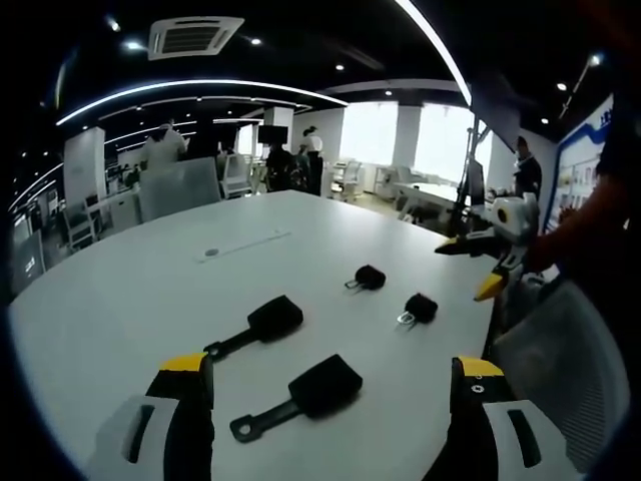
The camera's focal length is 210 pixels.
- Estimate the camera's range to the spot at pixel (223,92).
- 3.56 metres
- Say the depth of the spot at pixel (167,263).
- 0.42 metres
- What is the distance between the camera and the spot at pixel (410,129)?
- 3.98 metres
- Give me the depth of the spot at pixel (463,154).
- 3.41 metres
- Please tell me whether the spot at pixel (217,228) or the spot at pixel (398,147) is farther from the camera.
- The spot at pixel (398,147)
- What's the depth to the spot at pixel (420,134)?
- 3.88 metres
